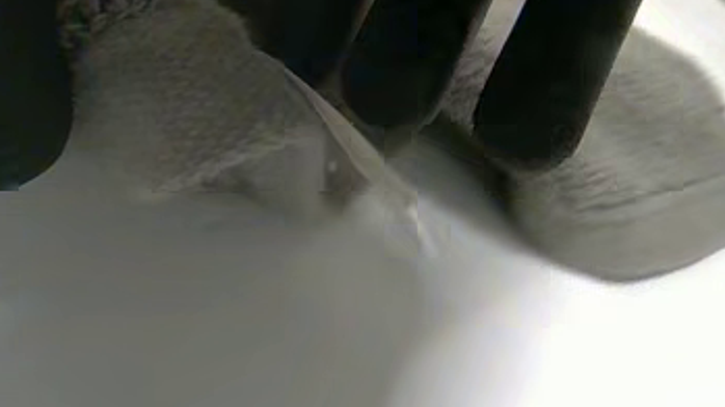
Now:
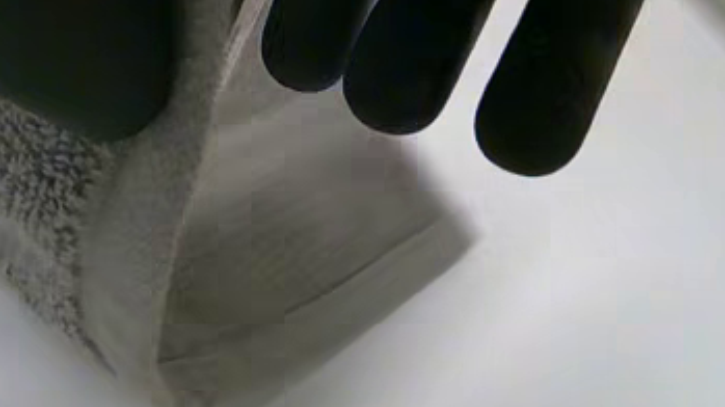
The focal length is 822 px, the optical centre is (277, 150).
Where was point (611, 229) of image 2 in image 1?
out of view
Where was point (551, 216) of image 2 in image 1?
out of view
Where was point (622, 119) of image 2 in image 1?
out of view
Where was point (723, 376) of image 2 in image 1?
out of view
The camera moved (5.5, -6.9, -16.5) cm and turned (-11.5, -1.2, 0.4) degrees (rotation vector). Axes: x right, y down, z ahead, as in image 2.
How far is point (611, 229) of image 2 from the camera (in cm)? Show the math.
In image 1: out of view, so can't triangulate
Depth by eye ≈ 53.4 cm
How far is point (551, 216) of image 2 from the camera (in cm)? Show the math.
In image 1: out of view, so can't triangulate
Depth by eye ≈ 51.4 cm
